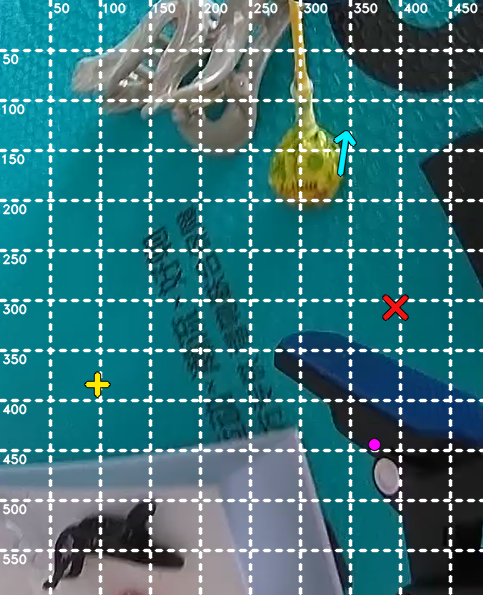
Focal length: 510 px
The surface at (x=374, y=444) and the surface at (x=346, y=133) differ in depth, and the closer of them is the surface at (x=374, y=444).
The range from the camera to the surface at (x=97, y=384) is 25.2 cm.
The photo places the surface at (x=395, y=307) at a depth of 18.0 cm.
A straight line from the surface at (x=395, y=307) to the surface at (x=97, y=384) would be 15.1 cm long.
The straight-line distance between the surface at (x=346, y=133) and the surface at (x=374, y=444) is 12.8 cm.
